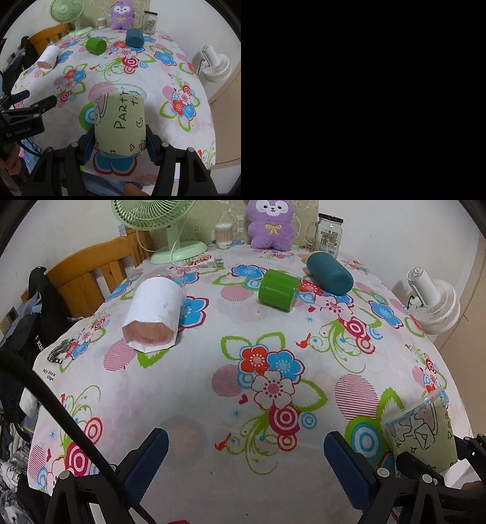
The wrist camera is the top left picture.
Input: what depth is the spot at pixel (63, 132) at
[1] 1.7 in
[2] 3.0 in
[3] 9.7 in
[4] 5.4 in
Output: 4
Input: What's the depth of the cup at (120, 123) in this frame?
[1] 13.4 in
[2] 6.6 in
[3] 3.2 in
[4] 1.6 in
Output: 3
Input: Judging by depth only, is the spot at pixel (135, 50) nearer to the viewer than the spot at pixel (153, 131)?
[1] Yes
[2] No
Output: 2
